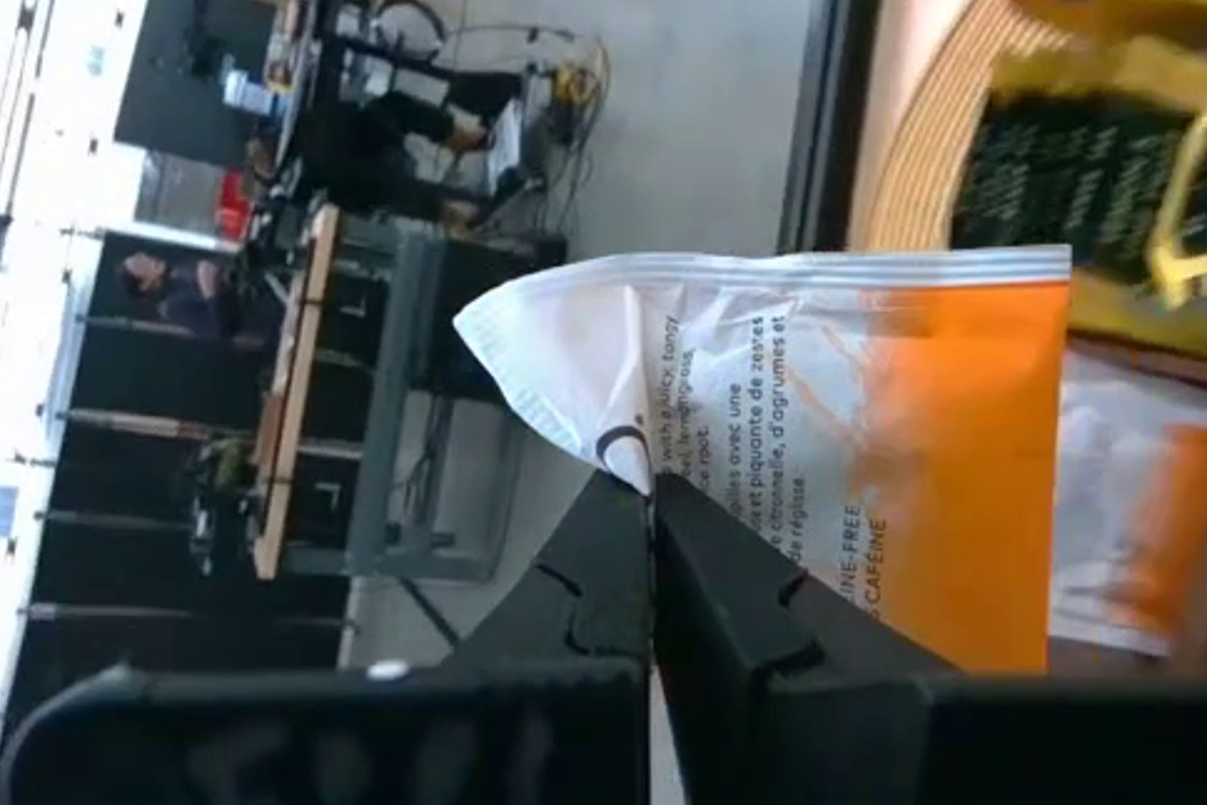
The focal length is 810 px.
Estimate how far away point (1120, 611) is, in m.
0.204
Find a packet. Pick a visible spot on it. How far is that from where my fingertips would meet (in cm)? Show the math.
Where the fingertips would meet: at (655, 505), depth: about 11.0 cm
Packet: at (1148, 452), depth: about 20.3 cm
Forward = object depth - fingertip depth = 20.3 - 11.0 = 9.3 cm
Right of the fingertips: about 13.4 cm
Down from the fingertips: about 0.3 cm
Straight-line distance = sqrt(forward^2 + right^2 + down^2) = sqrt(9.3^2 + 13.4^2 + 0.3^2) = 16.3 cm
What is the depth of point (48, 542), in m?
3.608
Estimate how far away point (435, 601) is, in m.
3.265
